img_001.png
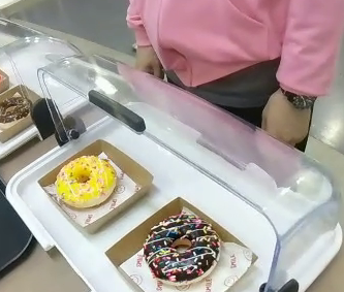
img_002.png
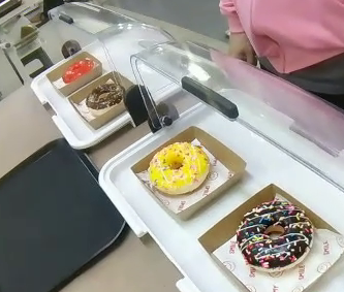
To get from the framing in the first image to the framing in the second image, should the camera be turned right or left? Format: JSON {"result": "left"}
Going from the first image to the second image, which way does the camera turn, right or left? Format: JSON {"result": "left"}
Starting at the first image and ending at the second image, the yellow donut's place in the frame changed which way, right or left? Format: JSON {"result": "right"}
